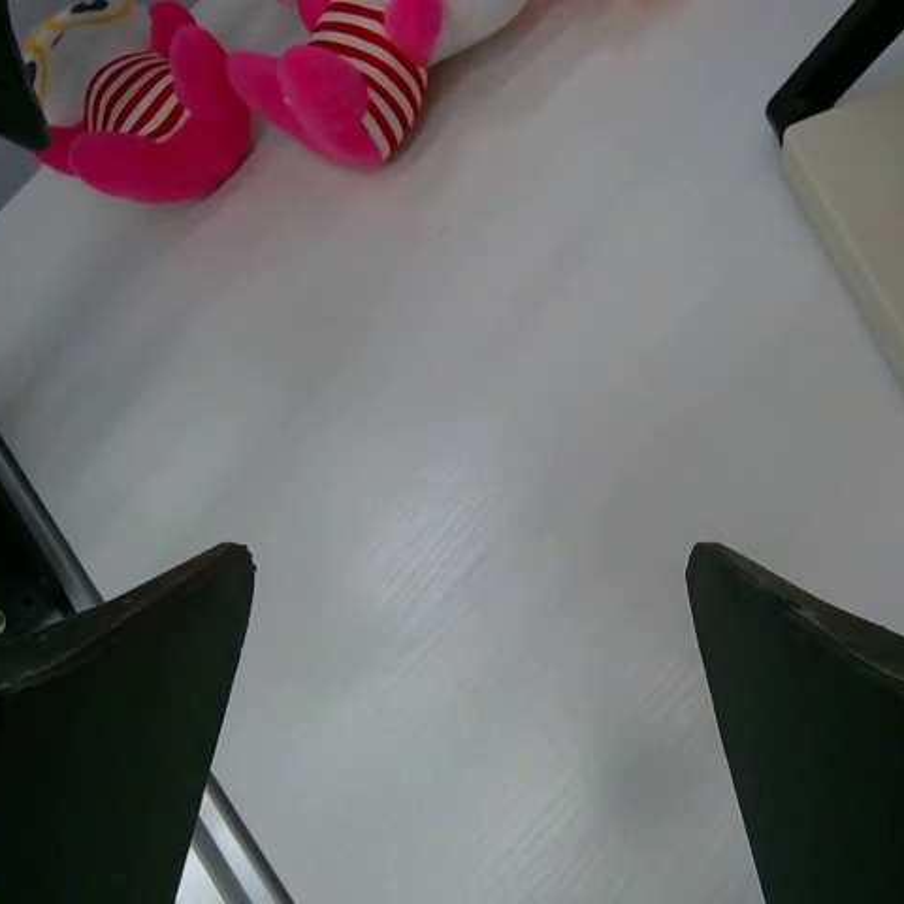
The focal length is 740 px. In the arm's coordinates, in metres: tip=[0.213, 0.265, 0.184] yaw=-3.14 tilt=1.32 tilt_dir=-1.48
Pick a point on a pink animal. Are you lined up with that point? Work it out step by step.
Pink animal: pixel (145, 113)
Going straight down, the gripper lands at: (613, 675)
Error right in the image ≈ -0.245 m
Error up in the image ≈ 0.328 m
Image right, in the arm's axes = (cos(yaw), sin(yaw)) = (cos(-3.14), sin(-3.14)) = (-1.000, -0.002)
Image up, in the arm's axes = (-sin(yaw), cos(yaw)) = (0.002, -1.000)
Move = error right × image right + error up × image up = -0.245 × (-1.000, -0.002) + 0.328 × (0.002, -1.000) = (0.246, -0.328) m
Target = tip + move = (0.213, 0.265) + (0.246, -0.328) = (0.459, -0.063) m
Distance to move = √(0.246² + (-0.328)²) = 0.410 m
Lined up (within 0.02 m)? 0.410 ≥ 0.02, so no
